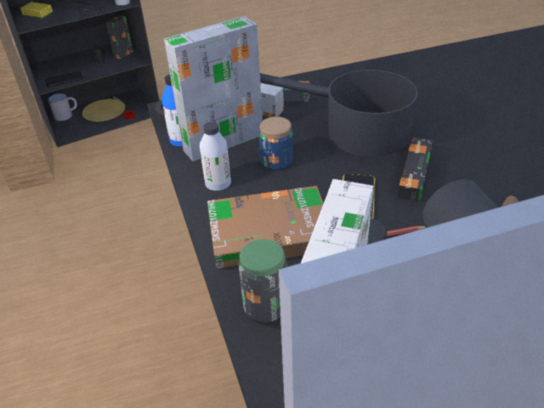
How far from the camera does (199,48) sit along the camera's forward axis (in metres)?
1.114

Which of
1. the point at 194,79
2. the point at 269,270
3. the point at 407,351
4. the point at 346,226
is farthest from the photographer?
the point at 194,79

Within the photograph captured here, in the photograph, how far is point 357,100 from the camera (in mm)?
1376

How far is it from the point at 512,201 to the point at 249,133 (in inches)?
23.43

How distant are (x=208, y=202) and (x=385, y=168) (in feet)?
1.322

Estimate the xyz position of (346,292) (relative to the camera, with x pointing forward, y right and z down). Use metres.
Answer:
(0.319, 0.043, 0.051)

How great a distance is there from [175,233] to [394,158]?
1.025m

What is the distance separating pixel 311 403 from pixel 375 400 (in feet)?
0.195

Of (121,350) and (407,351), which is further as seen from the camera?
(121,350)

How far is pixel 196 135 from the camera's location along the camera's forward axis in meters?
1.230

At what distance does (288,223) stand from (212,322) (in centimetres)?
77.6

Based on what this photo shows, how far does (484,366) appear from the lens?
0.442 m

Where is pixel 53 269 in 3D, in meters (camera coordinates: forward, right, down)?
(1.909, -0.758, 0.228)

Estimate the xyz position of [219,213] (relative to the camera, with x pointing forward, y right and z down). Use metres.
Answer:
(1.075, -0.102, 0.019)

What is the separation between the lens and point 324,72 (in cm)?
156.7

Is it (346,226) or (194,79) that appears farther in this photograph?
(194,79)

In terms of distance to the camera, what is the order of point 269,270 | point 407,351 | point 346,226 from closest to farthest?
point 407,351, point 346,226, point 269,270

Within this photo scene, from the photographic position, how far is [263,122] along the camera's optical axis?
1200mm

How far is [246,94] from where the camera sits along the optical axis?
4.079ft

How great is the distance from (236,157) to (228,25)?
0.293 m

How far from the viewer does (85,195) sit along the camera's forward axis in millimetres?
2210

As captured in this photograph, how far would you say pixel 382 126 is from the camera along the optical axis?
3.936 ft
